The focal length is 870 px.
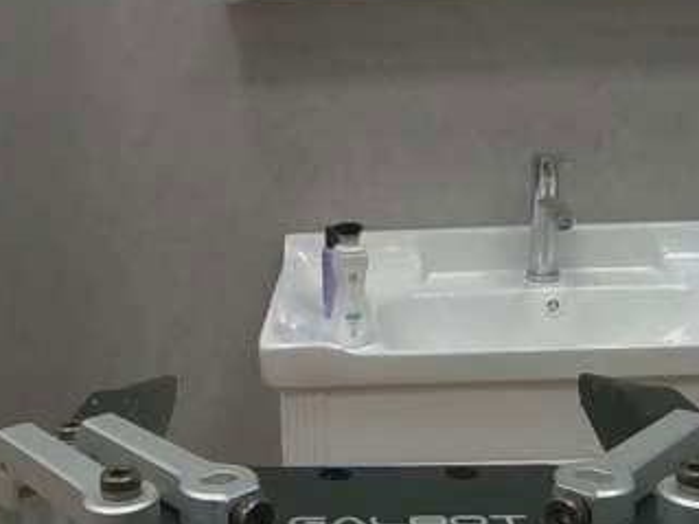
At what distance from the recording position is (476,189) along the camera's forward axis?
4.471 ft

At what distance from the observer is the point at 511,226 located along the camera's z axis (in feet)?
4.513

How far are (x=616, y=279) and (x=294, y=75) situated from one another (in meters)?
0.585

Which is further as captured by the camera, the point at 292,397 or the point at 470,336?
the point at 470,336

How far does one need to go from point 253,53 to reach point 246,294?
384mm

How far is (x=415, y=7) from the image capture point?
128.9 centimetres

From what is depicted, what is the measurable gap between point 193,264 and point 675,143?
78.8 cm

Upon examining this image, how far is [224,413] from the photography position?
144.3 cm

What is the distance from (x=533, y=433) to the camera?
0.967 meters

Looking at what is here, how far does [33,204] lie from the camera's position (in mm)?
1347

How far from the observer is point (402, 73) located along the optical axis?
1316 millimetres

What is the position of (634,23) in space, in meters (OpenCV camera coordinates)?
(0.439, -0.369, 1.306)

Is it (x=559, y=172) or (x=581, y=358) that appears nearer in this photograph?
(x=581, y=358)

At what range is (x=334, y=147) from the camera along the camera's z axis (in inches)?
52.80

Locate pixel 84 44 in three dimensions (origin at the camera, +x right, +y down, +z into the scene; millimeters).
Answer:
(-407, -334, 1292)

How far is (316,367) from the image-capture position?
0.935m

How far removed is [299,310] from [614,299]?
1.591ft

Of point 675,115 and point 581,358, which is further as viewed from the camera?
point 675,115

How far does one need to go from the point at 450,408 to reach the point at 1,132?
82.9cm

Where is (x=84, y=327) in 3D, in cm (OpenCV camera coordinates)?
(-42.9, 10.5, 139.9)

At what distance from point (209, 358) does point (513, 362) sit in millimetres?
628
